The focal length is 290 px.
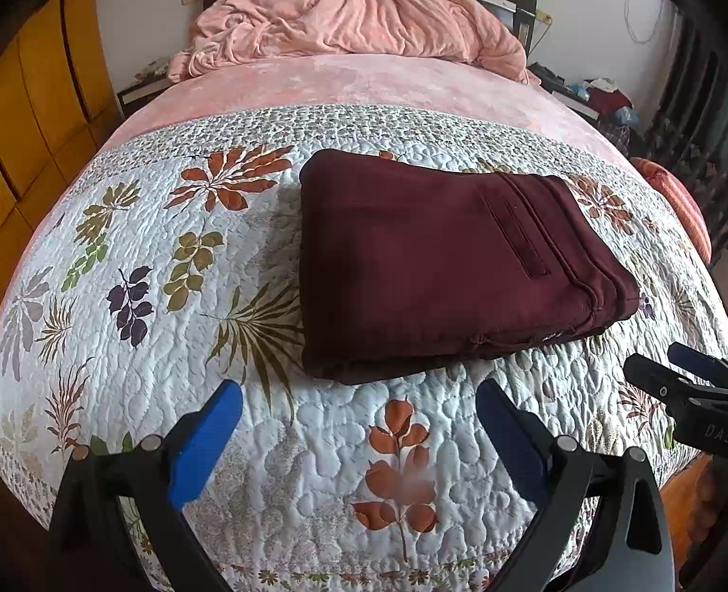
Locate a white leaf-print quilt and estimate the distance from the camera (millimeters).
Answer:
(120,257), 245 millimeters

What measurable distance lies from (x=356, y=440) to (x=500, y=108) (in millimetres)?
788

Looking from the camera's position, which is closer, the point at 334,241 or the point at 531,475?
the point at 531,475

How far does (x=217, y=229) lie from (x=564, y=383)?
36.8cm

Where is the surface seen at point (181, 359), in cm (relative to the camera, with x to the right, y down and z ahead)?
(-14.6, 5.0, 19.7)

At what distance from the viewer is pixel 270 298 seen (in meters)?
0.23

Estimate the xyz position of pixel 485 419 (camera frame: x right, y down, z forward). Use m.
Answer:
(0.052, 0.052, 0.108)

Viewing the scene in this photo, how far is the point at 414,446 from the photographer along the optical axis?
0.597 ft

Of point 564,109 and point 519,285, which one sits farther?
point 564,109

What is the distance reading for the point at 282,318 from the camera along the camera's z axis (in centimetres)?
22.4

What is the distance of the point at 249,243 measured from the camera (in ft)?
0.86

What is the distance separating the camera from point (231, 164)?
1.114 ft

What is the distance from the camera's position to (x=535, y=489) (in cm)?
6.0

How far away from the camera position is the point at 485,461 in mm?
173

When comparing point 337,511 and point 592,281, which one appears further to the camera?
point 592,281

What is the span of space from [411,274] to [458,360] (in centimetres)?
8.1

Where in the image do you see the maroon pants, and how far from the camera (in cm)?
[443,257], 19.3 cm

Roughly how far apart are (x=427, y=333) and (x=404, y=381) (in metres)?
0.06

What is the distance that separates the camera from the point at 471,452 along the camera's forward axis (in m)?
0.18
